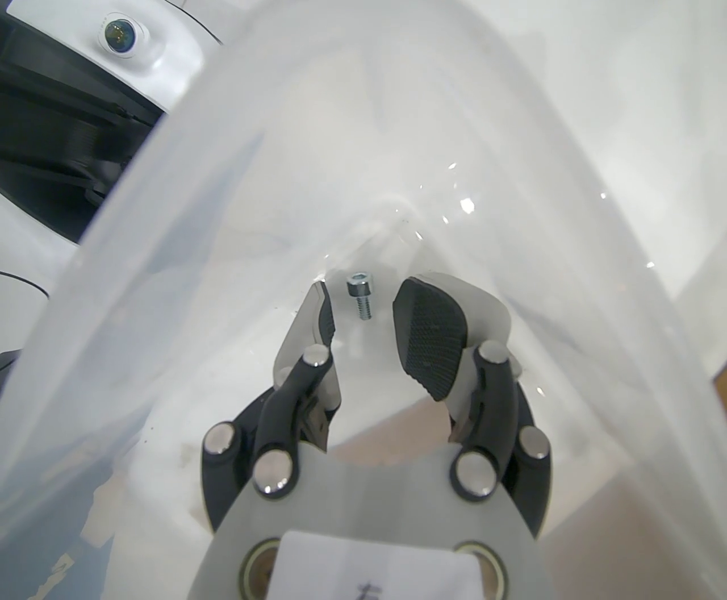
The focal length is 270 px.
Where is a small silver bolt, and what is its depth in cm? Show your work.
Location: (362, 295)
Edges: (357, 272), (361, 318)
Apparent span = sqrt((361 - 357)^2 + (318 - 272)^2) = 46 px
Actual span ≈ 2.0 cm
Depth = focal length * actual span / apparent span = 270 * 2.0 / 46 = 11.7 cm
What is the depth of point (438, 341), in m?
0.089
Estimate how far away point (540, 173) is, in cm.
10.6
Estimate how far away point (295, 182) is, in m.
0.116
